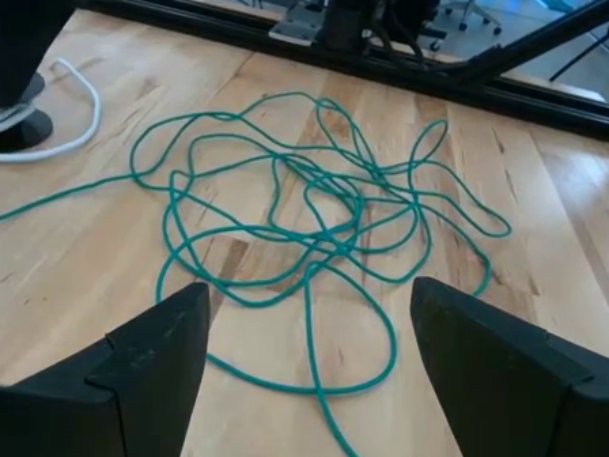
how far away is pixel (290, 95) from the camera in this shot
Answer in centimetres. ~43.3 centimetres.
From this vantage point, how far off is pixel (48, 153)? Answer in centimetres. ~27.8 centimetres.
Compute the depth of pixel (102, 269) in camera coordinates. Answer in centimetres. ~22.0 centimetres.
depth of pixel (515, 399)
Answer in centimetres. ~7.1 centimetres.
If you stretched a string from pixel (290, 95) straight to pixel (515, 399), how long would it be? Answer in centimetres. ~39.8 centimetres.
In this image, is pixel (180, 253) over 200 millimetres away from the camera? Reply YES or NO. YES.
